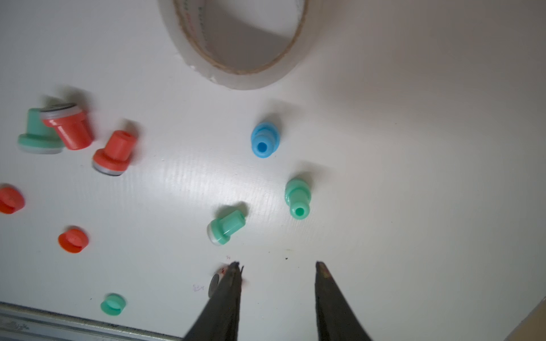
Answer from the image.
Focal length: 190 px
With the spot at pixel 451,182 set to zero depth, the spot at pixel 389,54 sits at -0.039 meters.
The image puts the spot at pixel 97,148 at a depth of 0.183 meters.
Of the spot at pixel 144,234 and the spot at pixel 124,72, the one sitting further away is the spot at pixel 144,234.
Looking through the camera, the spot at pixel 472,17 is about 0.152 meters away.
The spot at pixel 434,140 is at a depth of 0.184 meters.
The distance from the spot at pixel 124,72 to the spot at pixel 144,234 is 0.157 meters.
